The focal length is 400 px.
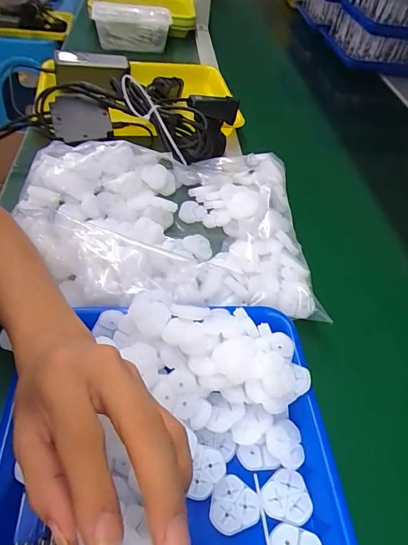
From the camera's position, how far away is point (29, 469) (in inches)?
7.61

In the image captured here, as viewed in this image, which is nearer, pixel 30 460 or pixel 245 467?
pixel 30 460

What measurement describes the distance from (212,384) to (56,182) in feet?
1.077

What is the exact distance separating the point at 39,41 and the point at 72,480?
1.721 m

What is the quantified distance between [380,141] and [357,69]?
0.219m

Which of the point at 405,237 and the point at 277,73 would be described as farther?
the point at 277,73

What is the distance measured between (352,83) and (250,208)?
681 mm

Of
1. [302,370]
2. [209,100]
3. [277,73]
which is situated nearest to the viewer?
[302,370]

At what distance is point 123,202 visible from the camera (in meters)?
0.522

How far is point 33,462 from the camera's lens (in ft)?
0.641

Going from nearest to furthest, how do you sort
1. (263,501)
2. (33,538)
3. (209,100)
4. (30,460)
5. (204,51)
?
(30,460)
(33,538)
(263,501)
(209,100)
(204,51)

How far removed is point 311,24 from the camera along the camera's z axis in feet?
3.820

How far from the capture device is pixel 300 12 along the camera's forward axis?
1.270 metres

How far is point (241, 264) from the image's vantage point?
0.423m

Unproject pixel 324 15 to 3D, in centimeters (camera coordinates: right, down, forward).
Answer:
(35.2, -75.1, 115.6)

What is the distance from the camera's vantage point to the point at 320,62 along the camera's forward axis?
105.3cm

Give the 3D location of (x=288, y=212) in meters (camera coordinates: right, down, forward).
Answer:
(0.111, -0.080, 0.524)

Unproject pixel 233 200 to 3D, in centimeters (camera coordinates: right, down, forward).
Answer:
(3.8, -9.1, 50.3)

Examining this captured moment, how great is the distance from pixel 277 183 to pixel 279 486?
1.175 ft

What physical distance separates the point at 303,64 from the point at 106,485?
1.266 metres

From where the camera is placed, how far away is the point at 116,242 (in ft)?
1.293

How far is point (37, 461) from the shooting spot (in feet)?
0.641

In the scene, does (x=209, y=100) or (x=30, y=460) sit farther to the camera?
(x=209, y=100)
